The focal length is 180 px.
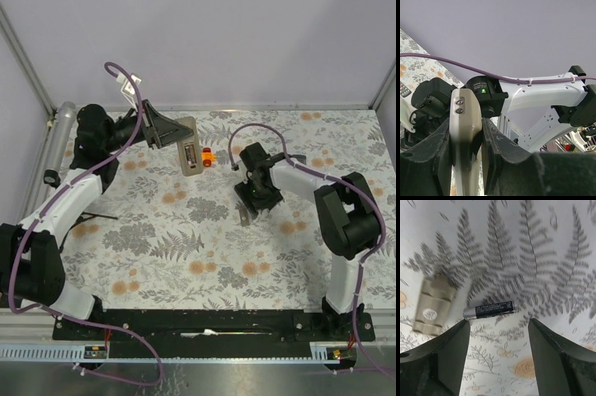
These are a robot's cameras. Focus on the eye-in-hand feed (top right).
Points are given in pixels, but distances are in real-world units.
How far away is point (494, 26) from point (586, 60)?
0.405m

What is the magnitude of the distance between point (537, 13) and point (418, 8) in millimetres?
491

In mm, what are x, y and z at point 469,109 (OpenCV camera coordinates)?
(-19, 8, 115)

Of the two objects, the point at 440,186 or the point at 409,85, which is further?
the point at 409,85

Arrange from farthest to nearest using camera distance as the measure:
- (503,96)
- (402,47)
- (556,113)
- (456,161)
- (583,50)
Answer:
(583,50), (402,47), (556,113), (503,96), (456,161)

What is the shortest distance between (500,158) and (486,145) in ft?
0.104

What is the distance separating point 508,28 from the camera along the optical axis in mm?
735

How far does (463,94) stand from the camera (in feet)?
0.410

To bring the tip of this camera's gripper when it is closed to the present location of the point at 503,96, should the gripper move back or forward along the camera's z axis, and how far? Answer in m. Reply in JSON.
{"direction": "forward", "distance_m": 0.179}

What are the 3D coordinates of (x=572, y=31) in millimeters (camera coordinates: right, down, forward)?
(284, -258, 726)

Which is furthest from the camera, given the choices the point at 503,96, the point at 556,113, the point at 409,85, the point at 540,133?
the point at 409,85

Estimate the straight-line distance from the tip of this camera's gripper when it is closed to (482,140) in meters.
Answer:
0.032

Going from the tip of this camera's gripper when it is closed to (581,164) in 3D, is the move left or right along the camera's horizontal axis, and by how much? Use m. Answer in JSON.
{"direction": "right", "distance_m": 0.040}

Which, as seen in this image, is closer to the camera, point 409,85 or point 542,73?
point 409,85

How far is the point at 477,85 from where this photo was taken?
33.4cm

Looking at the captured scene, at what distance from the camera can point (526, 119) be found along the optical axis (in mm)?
970

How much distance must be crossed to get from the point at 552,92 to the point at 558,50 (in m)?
0.465

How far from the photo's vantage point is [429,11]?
715 mm

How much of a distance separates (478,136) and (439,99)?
21.1cm

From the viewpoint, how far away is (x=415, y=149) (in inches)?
2.97

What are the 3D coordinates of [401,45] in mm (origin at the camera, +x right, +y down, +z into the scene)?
(-395, -217, 673)

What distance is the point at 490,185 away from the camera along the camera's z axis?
8.3 cm

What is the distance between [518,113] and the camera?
959 mm

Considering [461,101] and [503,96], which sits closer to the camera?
[461,101]

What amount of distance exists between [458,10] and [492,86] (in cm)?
52.4

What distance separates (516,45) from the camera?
2.524ft

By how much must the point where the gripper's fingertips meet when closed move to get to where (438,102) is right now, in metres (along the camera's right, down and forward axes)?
(-0.083, -0.012, 0.156)
